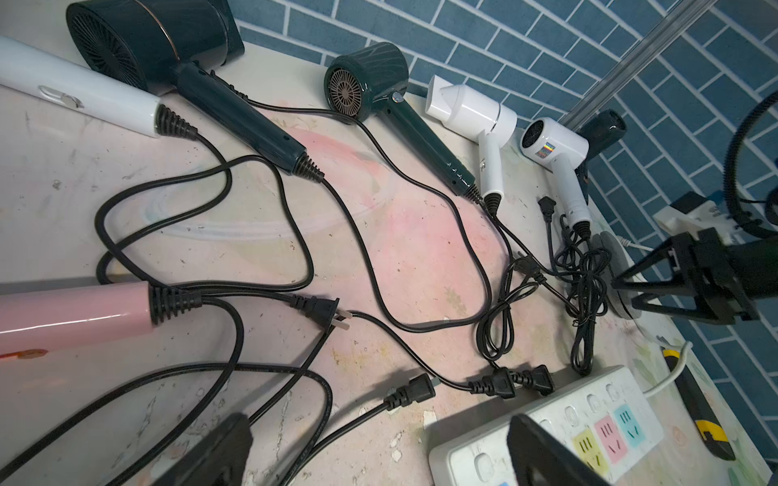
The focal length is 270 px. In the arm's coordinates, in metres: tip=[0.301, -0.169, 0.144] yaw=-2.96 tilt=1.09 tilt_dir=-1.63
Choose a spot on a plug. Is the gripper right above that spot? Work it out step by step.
Plug: pixel (417, 392)
Spot straight below the gripper: (304, 431)
Error right in the picture: about 0.082 m
Error up in the picture: about 0.026 m
Picture right, in the arm's axes = (cos(yaw), sin(yaw)) = (cos(-2.96), sin(-2.96)) = (-0.984, -0.181)
Picture up, in the arm's axes = (-sin(yaw), cos(yaw)) = (0.181, -0.984)
Move = error right * picture right + error up * picture up = 0.082 * (-0.984, -0.181) + 0.026 * (0.181, -0.984) = (-0.076, -0.040) m
Target = tip + move = (0.301, -0.169) + (-0.076, -0.040) = (0.225, -0.209) m
Length of the move = sqrt((-0.076)^2 + (-0.040)^2) = 0.086 m
Lined up (within 0.02 m)? 0.086 >= 0.02, so no
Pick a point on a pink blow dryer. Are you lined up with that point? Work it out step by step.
Pink blow dryer: pixel (71, 318)
Spot straight below the gripper: (304, 431)
Error right in the picture: about -0.141 m
Error up in the picture: about 0.048 m
Picture right, in the arm's axes = (cos(yaw), sin(yaw)) = (cos(-2.96), sin(-2.96)) = (-0.984, -0.181)
Picture up, in the arm's axes = (-sin(yaw), cos(yaw)) = (0.181, -0.984)
Move = error right * picture right + error up * picture up = -0.141 * (-0.984, -0.181) + 0.048 * (0.181, -0.984) = (0.147, -0.022) m
Target = tip + move = (0.301, -0.169) + (0.147, -0.022) = (0.448, -0.191) m
Length of the move = sqrt(0.147^2 + (-0.022)^2) = 0.149 m
Lined up (within 0.02 m)? 0.149 >= 0.02, so no
